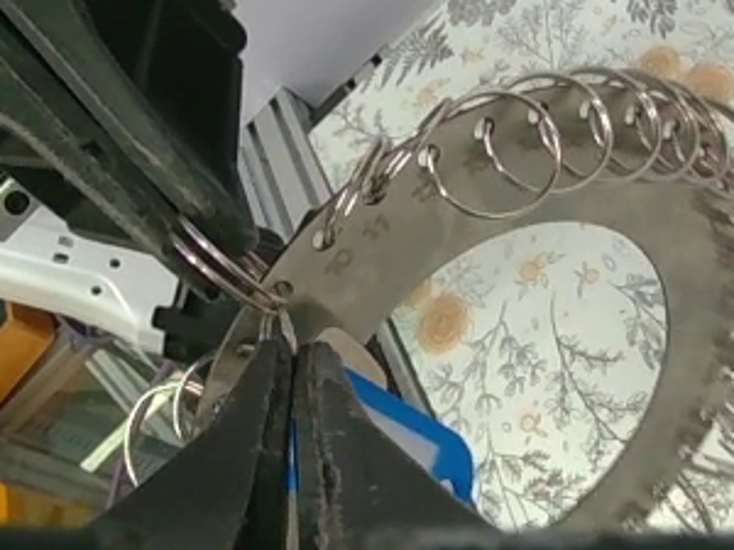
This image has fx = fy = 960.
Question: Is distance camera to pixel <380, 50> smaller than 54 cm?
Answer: no

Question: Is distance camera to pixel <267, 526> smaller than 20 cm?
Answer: yes

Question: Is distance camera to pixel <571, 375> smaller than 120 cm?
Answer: yes

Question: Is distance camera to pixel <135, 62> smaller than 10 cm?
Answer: no

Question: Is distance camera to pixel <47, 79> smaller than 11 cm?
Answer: no

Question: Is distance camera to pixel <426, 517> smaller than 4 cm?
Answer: no

